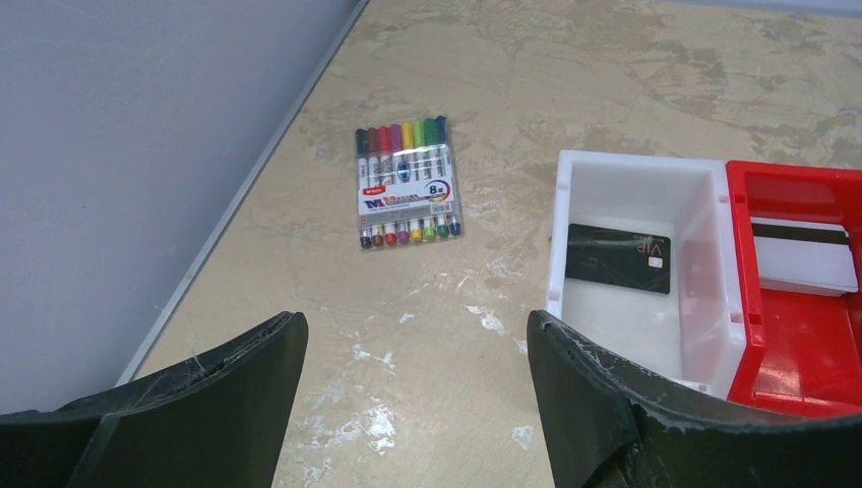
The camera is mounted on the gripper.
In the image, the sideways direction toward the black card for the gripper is right.
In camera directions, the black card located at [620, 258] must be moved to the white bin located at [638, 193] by 0.8cm right, 5.4cm up and 1.7cm back.
